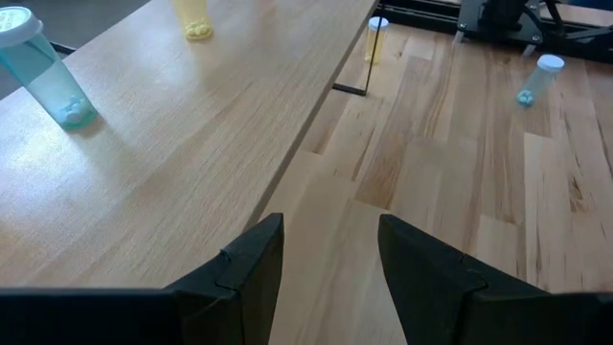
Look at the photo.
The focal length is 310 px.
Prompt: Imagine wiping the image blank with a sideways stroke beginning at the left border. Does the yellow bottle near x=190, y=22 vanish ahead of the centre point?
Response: yes

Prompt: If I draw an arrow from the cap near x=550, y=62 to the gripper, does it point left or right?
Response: left

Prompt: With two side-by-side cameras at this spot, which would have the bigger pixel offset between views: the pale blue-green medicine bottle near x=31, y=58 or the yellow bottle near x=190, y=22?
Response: the pale blue-green medicine bottle

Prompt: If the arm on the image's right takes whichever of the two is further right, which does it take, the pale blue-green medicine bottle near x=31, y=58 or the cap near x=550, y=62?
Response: the cap

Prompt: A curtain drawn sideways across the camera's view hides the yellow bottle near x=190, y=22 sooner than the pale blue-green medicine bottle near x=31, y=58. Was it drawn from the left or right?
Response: right

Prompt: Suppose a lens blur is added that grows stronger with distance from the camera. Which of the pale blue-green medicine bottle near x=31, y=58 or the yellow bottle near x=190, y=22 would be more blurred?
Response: the yellow bottle

